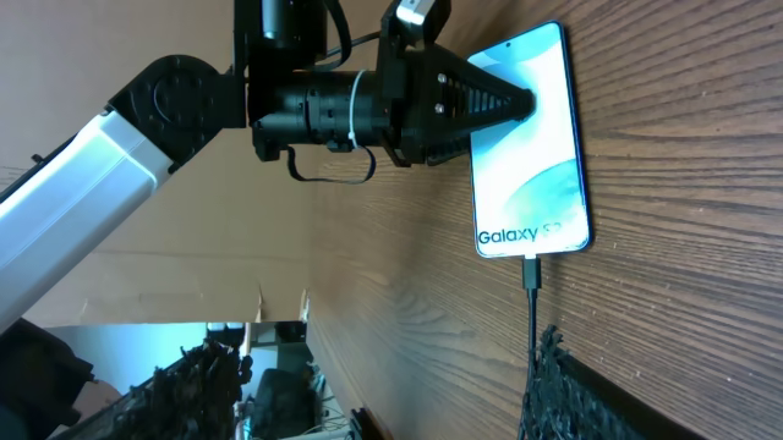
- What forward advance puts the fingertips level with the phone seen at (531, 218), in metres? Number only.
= 0.17
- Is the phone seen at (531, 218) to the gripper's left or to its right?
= right
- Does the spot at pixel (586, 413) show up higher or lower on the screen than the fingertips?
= lower
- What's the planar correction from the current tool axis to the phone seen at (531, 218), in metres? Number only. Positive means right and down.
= (0.10, 0.04)
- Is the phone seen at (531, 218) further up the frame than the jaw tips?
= yes
